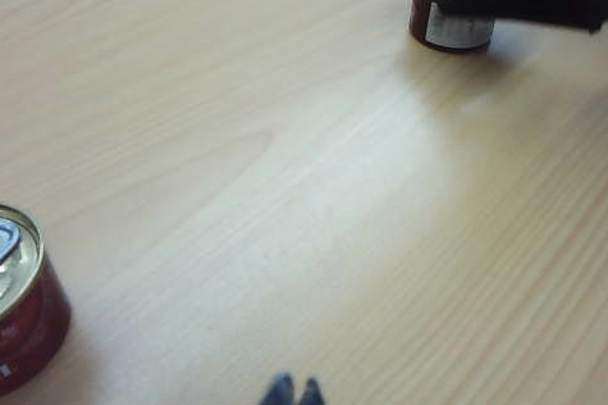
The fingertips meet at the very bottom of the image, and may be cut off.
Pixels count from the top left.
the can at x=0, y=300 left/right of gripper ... left
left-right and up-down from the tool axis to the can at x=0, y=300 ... left 9.6 cm, down 3.9 cm
